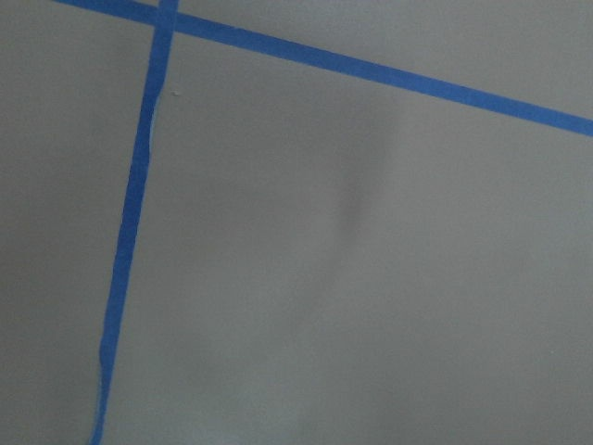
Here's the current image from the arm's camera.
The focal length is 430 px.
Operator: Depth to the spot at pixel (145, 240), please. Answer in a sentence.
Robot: From where the picture was taken, the spot at pixel (145, 240) is about 24.6 centimeters away.
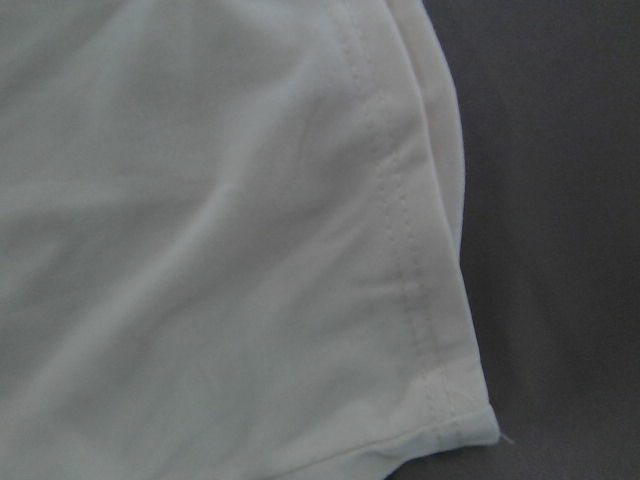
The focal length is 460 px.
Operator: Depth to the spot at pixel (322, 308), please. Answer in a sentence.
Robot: From where the picture was taken, the spot at pixel (322, 308) is about 14.7 centimeters away.
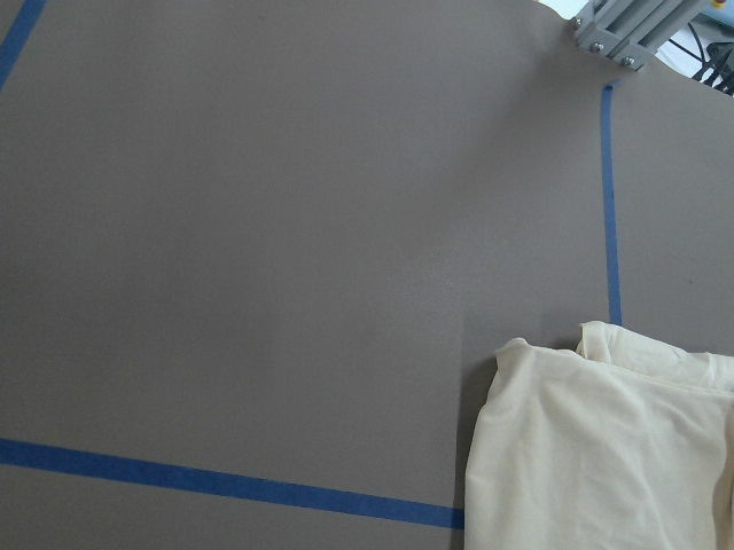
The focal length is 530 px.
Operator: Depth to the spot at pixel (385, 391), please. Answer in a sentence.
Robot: From where the picture was taken, the spot at pixel (385, 391) is about 29.1 centimeters away.
